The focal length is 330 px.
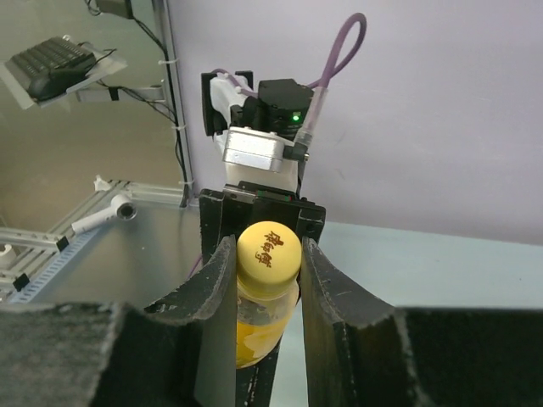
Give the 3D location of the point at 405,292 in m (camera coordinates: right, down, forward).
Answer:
(0.270, 0.180, 0.682)

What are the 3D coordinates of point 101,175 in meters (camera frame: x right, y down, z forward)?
(-0.555, -0.095, 1.053)

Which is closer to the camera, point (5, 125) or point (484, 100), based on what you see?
point (484, 100)

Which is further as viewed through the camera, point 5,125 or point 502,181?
point 5,125

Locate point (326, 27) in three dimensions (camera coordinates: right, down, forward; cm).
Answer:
(10.6, -37.0, 68.3)

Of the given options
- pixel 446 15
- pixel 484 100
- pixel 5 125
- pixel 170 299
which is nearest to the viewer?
pixel 170 299

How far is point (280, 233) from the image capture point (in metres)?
0.142

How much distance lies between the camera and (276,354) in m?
0.566

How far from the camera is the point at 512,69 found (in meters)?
0.664

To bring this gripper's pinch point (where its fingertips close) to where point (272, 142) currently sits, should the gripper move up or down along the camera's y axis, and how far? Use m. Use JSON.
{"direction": "up", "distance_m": 0.063}

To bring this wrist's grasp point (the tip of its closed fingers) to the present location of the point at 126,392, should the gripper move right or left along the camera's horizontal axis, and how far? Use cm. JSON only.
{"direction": "left", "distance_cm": 1.6}

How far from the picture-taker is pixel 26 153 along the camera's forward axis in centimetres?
107.5

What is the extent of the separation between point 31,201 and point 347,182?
43.84 inches

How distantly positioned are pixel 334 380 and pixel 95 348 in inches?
1.84

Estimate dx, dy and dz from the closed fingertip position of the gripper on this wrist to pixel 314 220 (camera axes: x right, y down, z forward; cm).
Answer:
(3.3, -0.5, 12.1)

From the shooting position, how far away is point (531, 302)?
2.174ft

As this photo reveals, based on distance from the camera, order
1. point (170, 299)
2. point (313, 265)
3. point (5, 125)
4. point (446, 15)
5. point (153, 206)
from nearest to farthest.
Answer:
point (170, 299), point (313, 265), point (446, 15), point (153, 206), point (5, 125)

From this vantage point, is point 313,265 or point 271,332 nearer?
point 313,265

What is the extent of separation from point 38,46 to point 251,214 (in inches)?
34.10

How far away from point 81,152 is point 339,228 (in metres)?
0.816

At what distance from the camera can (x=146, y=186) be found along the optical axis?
100.1cm

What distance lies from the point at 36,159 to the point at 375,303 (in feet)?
4.256

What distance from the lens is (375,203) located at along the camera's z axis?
2.940 ft

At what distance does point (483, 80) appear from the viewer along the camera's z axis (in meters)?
0.684

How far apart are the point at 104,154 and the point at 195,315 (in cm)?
107.7

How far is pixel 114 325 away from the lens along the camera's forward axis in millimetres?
34

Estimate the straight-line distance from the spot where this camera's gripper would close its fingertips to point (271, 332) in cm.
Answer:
6.6
